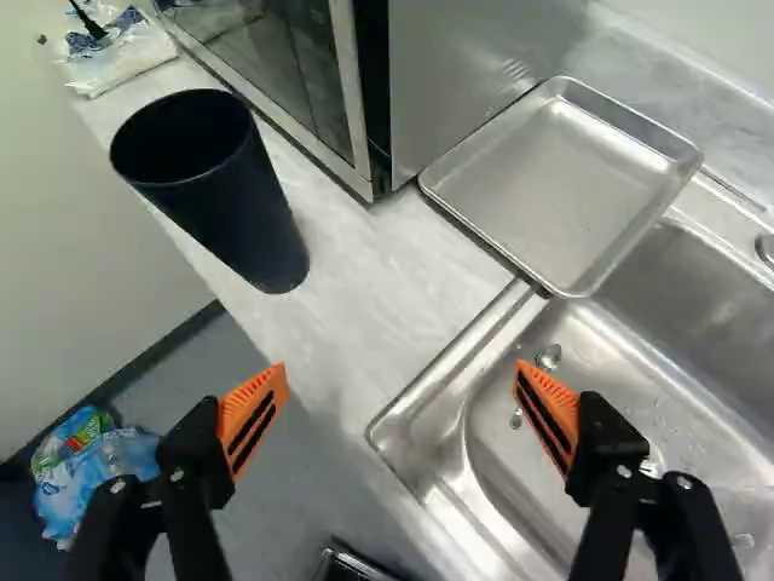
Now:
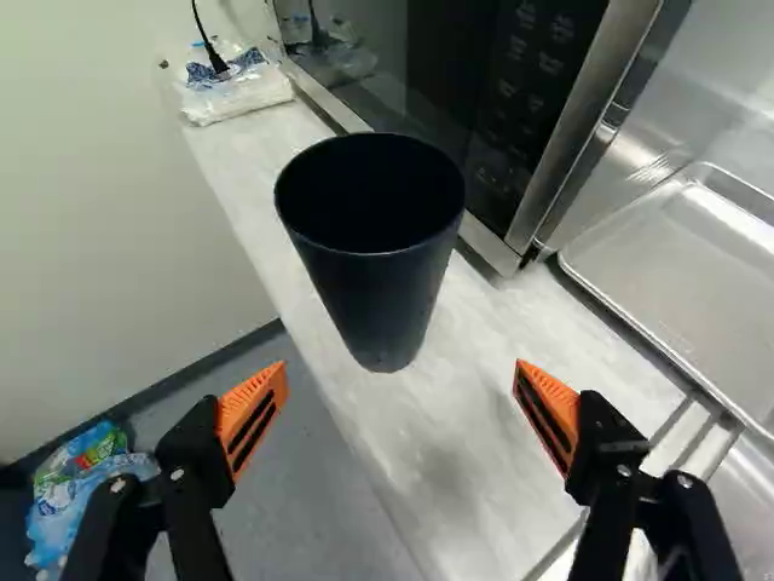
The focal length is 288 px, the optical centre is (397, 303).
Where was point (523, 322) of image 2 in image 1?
[393, 239]
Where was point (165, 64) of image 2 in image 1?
[43, 39]
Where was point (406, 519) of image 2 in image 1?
[301, 389]
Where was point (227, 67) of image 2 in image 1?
[106, 32]
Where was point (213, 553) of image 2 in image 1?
on the gripper
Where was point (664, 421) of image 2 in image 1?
[491, 300]
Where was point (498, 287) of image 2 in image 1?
[373, 212]
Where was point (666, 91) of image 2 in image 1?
[427, 23]
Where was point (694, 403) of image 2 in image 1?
[520, 282]
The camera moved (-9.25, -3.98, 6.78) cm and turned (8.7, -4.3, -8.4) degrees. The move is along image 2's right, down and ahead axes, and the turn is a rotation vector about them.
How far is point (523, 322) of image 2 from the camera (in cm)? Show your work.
In image 1: (393, 239)
Lens distortion: small
With the camera's turn undone = (393, 239) rotated by (-8.7, 4.3, 8.4) degrees = (421, 285)
Shift in x = 421 - 523 = -102 px
Pixels from centre = 421 - 397 = 24 px
Depth = (focal length * move right - pixels from centre * move ahead) / shift = (288 * (-9.25) - 24 * 6.78) / (-102) = (-2664 - 162.72) / (-102) = -2826.72 / (-102) = 27.7 cm
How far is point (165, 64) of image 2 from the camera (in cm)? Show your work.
In image 1: (43, 39)
Lens distortion: too large to triangulate
Estimated depth ~ 47.5 cm
